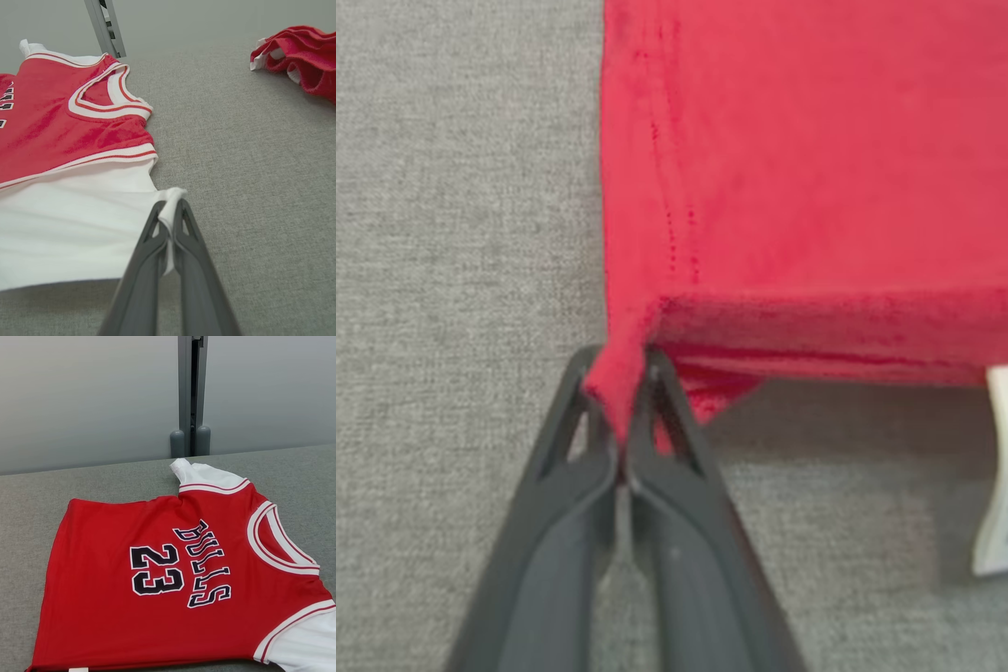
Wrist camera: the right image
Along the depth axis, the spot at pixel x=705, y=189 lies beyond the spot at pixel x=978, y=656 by 32 mm.
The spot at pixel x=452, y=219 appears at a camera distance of 155 mm.
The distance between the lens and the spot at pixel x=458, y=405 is 132 mm.
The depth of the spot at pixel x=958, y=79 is 178 mm.
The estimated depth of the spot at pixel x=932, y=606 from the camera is 122 mm.
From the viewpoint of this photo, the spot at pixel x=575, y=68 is 186 mm away.
